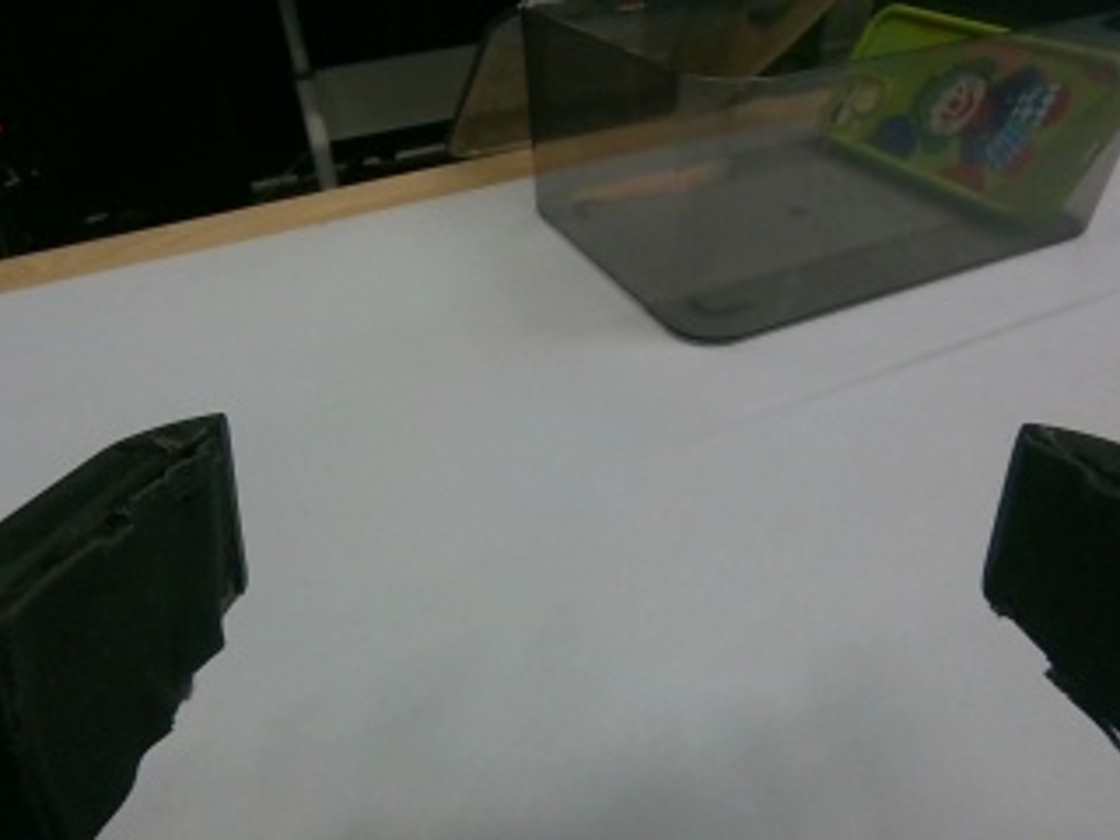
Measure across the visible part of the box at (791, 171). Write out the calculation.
Actual size: about 25.1 cm
Endpoints: (537, 171), (1111, 171)
Apparent size = 1111 - 537 = 574 px
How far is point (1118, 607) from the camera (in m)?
0.07
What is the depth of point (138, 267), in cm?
36.8
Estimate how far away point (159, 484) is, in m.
0.07
